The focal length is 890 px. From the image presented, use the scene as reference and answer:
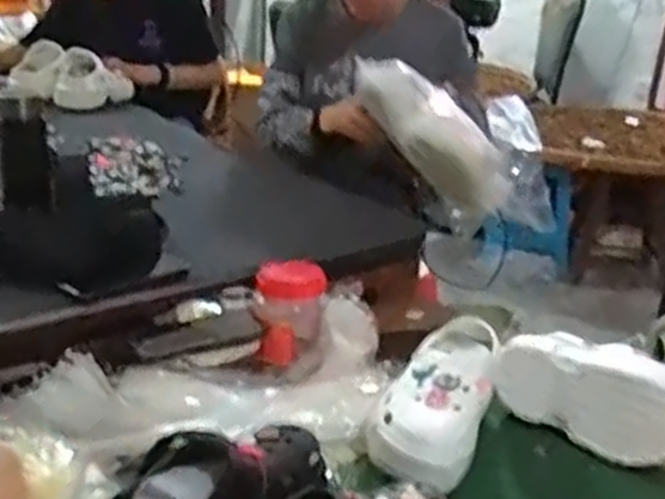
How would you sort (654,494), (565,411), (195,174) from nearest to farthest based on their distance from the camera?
(654,494)
(565,411)
(195,174)

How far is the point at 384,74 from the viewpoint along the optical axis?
56.12 inches

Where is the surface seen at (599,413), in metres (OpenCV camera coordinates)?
(0.281, 0.172, 0.920)

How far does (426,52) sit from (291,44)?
25.2 centimetres

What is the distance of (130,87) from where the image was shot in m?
2.03

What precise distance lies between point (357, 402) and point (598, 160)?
1992 mm

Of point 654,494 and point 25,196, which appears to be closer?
point 654,494

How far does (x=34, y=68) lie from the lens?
6.381ft

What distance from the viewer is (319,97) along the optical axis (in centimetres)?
162.6

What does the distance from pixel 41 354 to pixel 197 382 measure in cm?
18.1

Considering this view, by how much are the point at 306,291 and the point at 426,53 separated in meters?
0.73

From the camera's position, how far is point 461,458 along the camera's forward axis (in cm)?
87.9

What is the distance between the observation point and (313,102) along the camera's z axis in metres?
1.64

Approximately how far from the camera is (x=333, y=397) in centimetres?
98.8

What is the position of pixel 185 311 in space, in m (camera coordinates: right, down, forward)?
(-0.181, 0.077, 1.100)

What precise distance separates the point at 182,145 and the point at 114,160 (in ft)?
0.47

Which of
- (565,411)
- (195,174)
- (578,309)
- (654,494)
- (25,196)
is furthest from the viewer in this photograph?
(578,309)

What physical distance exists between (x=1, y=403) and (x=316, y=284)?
38.0cm

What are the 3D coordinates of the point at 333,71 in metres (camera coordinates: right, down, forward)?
(0.002, -0.325, 1.618)

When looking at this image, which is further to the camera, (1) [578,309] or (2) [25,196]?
(1) [578,309]

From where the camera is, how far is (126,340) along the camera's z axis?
3.503 ft

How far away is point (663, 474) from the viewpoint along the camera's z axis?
0.87 m
